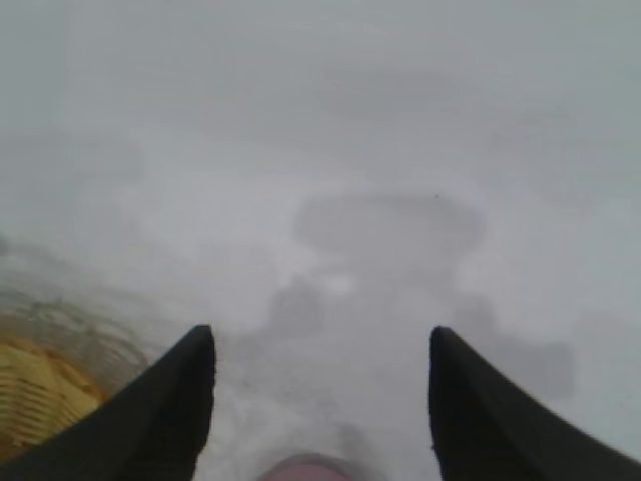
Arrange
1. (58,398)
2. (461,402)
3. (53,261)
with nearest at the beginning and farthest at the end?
(461,402)
(58,398)
(53,261)

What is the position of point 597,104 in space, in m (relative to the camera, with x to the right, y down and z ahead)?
(0.132, -0.060, 0.250)

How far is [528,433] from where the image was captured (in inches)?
3.08

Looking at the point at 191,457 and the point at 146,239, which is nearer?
the point at 191,457

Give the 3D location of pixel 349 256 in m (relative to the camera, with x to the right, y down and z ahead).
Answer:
(0.013, 0.013, 0.257)

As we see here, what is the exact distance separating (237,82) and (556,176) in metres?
0.169

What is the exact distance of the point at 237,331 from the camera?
260mm

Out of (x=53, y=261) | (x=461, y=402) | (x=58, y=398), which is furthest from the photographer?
(x=53, y=261)

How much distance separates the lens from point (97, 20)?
0.292m

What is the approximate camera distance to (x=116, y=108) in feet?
0.931

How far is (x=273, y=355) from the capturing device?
25.6 centimetres

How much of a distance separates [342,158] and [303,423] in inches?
5.22

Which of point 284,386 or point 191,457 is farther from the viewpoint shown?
point 284,386

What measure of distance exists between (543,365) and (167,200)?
0.203m

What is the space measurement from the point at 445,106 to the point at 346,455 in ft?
0.582

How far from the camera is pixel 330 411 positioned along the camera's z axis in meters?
0.250

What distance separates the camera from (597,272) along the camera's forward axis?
0.241 m

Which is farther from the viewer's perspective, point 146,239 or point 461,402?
point 146,239

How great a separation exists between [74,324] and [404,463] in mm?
181

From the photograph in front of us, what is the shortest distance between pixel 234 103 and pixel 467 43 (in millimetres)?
124

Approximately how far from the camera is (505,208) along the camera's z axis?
249mm

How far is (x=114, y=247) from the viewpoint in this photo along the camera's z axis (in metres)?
0.274

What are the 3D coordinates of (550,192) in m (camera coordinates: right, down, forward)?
(0.108, -0.018, 0.248)
